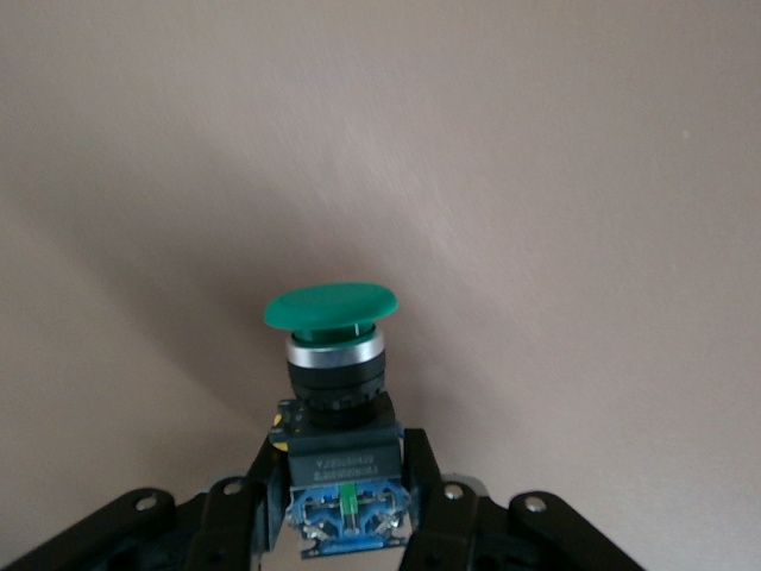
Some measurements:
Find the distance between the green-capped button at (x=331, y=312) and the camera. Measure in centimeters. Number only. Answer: 13.2
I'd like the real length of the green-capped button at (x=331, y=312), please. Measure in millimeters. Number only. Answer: 39
